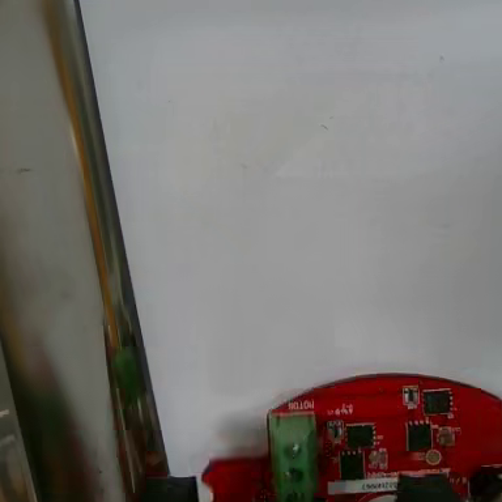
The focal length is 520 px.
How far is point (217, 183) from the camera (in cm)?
11.2
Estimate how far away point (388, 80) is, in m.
0.10
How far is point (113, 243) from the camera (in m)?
0.11
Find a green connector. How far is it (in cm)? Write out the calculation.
Pixel: (293, 443)
Endpoints: (272, 465), (316, 462)
Size in the image = √((316 - 272)² + (465 - 462)²) = 44 px
True size ≈ 1.0 cm
Distance = focal length × true size / size in the image = 520 × 1.0 / 44 = 11.8 cm
